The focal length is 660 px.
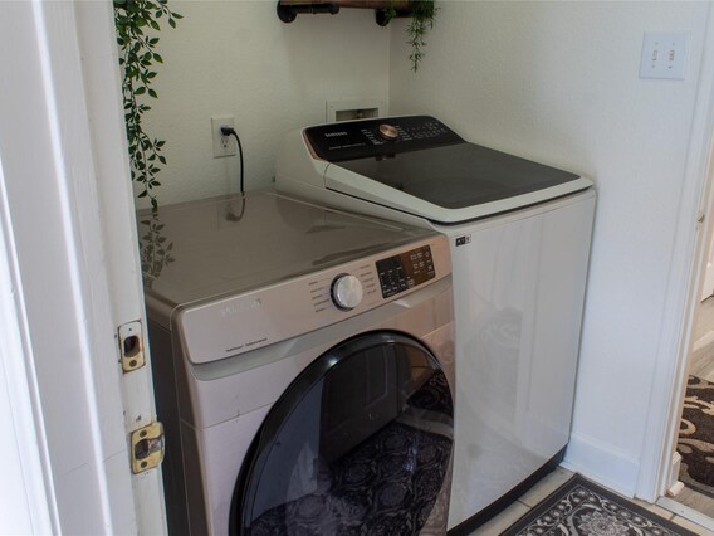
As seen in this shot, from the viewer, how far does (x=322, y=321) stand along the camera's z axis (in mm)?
1077

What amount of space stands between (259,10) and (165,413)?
3.76 feet

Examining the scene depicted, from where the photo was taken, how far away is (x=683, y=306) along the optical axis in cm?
164

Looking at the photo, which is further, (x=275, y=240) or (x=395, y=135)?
(x=395, y=135)

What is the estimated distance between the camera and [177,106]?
5.32 ft

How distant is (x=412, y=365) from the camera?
4.06 feet

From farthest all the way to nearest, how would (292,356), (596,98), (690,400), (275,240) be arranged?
(690,400)
(596,98)
(275,240)
(292,356)

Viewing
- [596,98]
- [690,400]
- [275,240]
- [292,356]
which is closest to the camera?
[292,356]

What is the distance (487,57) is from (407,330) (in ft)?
3.27

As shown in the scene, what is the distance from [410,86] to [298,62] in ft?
1.34

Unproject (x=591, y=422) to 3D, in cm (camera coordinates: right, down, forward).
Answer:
(68, 45, 189)

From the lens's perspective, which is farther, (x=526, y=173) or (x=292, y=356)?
(x=526, y=173)

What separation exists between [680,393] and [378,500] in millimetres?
976

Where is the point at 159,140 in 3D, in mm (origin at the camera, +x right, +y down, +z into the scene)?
(-481, -310, 1605)

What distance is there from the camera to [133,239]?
60 centimetres

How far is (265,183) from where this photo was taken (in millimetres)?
1866

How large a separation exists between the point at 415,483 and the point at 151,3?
3.55 ft

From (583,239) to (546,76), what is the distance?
1.49 feet

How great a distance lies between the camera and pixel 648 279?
1.68 meters

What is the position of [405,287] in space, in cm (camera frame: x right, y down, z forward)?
(9, 4, 122)

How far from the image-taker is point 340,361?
1.08 metres

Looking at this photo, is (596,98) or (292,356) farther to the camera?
(596,98)

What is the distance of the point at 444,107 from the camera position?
2022 millimetres
